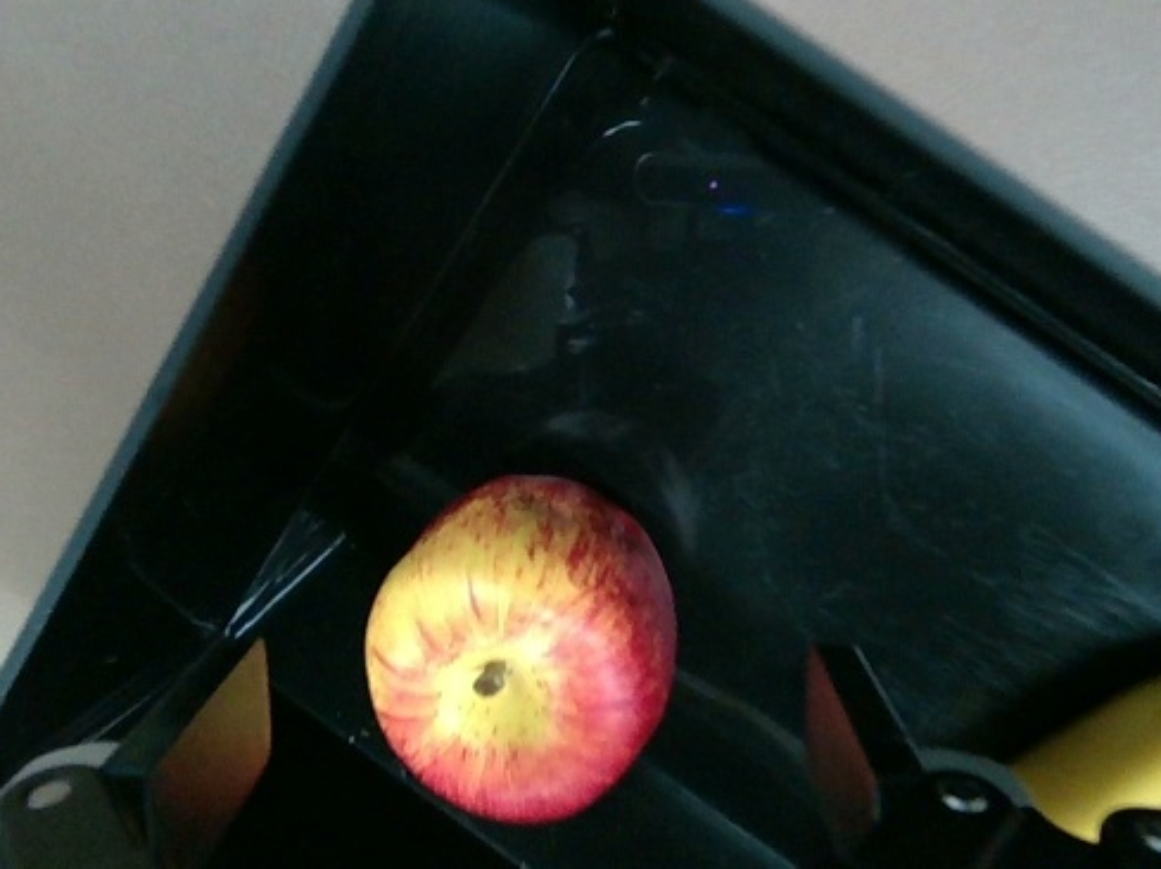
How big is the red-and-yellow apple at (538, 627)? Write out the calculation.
Physical span ≈ 7.5 cm
Edges: (427, 787), (620, 511)
Span in the image = sqrt((620 - 427)^2 + (787 - 511)^2) = 337 px
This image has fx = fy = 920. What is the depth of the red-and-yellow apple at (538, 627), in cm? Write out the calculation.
Depth = focal length * physical span / span in the image = 920 * 7.5 / 337 = 20.5 cm
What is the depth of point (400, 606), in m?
0.200
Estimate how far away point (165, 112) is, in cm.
26.0
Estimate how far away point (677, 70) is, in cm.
22.7
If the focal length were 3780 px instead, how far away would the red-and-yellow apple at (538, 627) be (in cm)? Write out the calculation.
Depth = focal length * physical span / span in the image = 3780 * 7.5 / 337 = 84.1 cm
